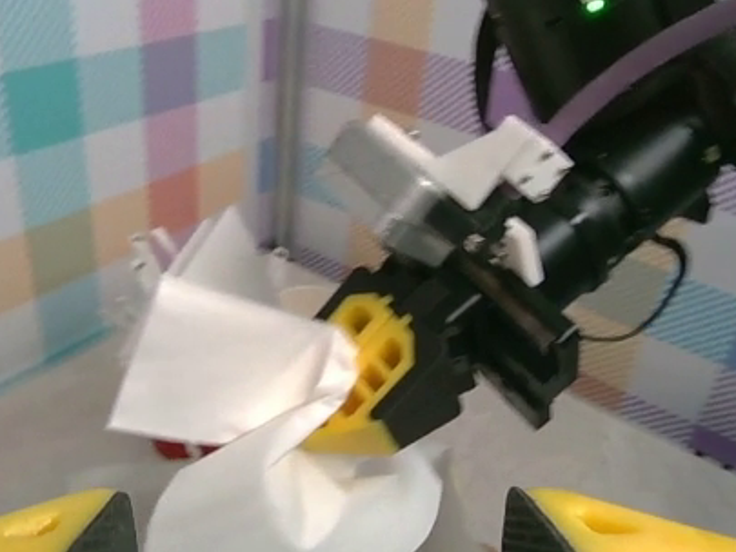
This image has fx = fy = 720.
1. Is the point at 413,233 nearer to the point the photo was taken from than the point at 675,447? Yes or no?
Yes
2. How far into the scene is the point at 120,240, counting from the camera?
Approximately 877mm
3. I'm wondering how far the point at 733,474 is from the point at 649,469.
Approximately 91mm
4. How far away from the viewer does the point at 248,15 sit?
Approximately 923mm
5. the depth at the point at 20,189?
Approximately 729mm
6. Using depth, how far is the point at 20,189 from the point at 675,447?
Approximately 774mm
